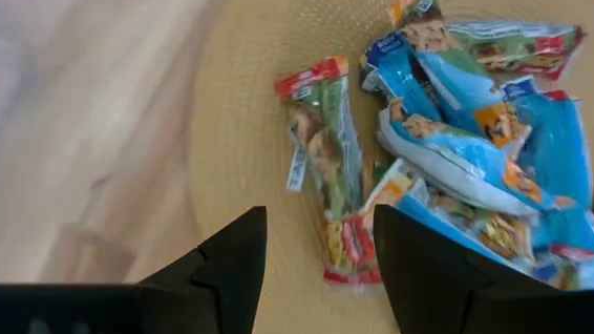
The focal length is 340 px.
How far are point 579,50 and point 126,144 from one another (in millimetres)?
332

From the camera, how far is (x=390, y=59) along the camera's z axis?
0.599ft

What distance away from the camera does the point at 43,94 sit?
0.159 metres

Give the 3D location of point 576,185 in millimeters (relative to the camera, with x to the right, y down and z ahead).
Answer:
(185, 12, 225)

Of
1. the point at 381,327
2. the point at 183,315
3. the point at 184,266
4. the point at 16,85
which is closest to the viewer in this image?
the point at 183,315

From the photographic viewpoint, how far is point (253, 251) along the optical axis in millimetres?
81

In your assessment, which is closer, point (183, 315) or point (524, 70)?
point (183, 315)

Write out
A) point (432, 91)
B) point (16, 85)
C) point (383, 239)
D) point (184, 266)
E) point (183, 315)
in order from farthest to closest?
point (432, 91), point (16, 85), point (383, 239), point (184, 266), point (183, 315)

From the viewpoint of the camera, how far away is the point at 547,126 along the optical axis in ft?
0.725

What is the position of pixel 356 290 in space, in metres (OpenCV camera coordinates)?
(0.037, 0.076, 0.211)

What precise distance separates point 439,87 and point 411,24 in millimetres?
38

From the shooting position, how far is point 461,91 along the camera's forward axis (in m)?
0.189

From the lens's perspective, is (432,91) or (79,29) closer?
(79,29)

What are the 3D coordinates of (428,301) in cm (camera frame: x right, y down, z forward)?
(2.8, 2.9, 7.3)

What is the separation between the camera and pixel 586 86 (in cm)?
26.9

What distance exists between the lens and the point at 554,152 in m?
0.223

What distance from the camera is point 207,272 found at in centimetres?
6.3

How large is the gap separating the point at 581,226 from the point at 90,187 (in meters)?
0.313

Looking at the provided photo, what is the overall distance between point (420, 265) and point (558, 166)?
208mm

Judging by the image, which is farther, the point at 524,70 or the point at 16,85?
the point at 524,70

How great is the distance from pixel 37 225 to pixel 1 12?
0.330 ft

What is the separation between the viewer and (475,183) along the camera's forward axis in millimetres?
195

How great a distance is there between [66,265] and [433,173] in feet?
0.647
